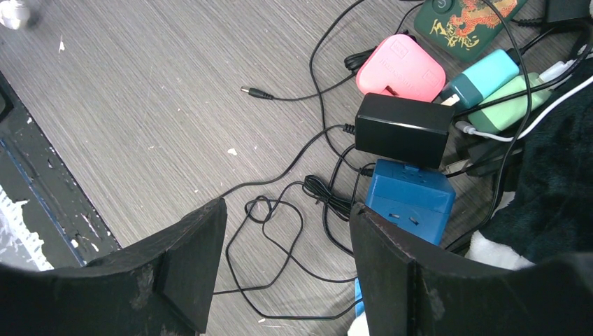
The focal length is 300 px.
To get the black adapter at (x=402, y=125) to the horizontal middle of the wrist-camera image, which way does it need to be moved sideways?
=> left
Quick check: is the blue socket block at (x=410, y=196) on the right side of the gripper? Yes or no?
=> yes
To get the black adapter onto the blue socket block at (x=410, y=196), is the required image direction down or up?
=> down
